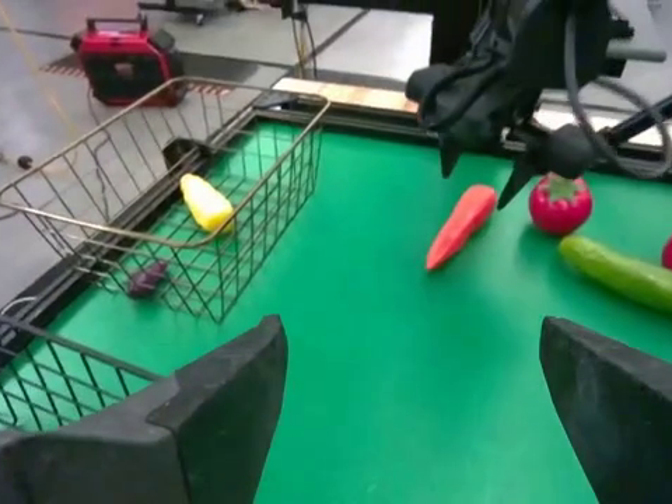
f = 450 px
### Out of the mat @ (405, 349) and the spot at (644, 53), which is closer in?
The mat @ (405, 349)

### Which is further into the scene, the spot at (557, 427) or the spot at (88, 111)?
The spot at (88, 111)

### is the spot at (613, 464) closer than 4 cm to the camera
No

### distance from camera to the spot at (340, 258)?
50.6 cm

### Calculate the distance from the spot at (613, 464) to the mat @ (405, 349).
34.1 cm

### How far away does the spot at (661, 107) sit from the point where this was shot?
52.0 cm

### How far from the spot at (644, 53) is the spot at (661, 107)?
34.3 cm

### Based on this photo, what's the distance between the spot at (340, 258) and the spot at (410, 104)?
37.3 cm

